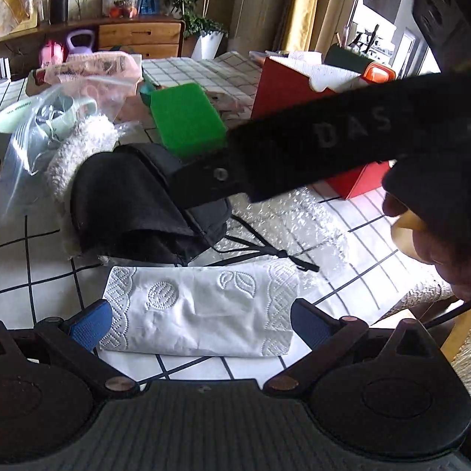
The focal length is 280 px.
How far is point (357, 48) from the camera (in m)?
0.553
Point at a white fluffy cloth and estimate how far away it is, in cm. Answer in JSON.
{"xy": [94, 135], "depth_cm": 20.5}
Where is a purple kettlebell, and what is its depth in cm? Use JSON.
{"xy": [73, 49], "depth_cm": 123.1}
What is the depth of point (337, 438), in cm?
3.9
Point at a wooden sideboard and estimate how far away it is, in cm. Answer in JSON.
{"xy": [154, 36], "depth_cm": 134.2}
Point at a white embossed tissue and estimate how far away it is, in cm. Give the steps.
Pixel: (230, 310)
Opposite edges: (200, 267), (200, 355)
Size in the image = 355 − 267 = 88 px
Physical size ≈ 5.8 cm
Distance from the camera = focal length × physical size ÷ size in the image = 280 × 5.8 ÷ 88 = 18.5 cm
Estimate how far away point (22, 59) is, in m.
1.260
